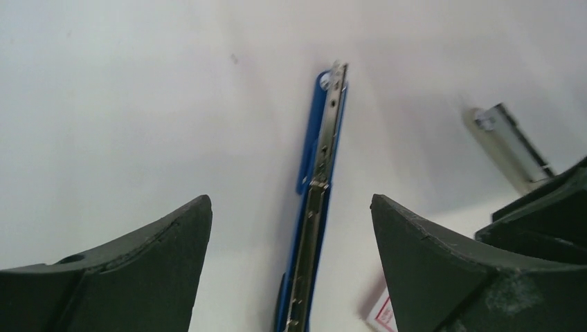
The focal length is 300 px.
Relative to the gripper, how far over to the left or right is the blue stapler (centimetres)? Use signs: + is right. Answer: 1.9
